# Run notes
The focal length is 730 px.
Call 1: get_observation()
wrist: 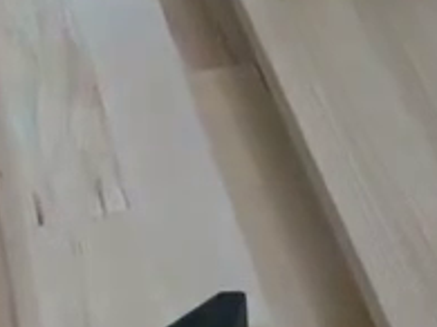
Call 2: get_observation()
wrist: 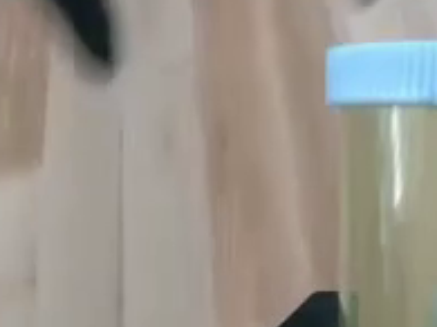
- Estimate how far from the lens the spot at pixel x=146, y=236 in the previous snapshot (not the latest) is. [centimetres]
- Approx. 32.3 cm
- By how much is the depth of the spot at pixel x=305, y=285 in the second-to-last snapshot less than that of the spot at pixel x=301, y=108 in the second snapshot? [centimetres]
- 7.0 cm
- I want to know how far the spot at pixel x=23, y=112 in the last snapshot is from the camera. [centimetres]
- Approx. 43.0 cm
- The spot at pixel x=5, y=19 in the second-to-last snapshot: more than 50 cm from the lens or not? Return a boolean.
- False
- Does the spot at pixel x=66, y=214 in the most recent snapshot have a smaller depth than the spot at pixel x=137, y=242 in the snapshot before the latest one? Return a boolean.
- False
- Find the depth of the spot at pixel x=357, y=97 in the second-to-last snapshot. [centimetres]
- Approx. 32.0 cm
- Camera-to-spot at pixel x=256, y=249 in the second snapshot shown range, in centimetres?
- Approx. 34.0 cm
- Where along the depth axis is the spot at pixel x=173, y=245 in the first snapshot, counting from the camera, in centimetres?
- Approx. 32.0 cm
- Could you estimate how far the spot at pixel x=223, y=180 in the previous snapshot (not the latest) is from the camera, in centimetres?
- Approx. 34.4 cm
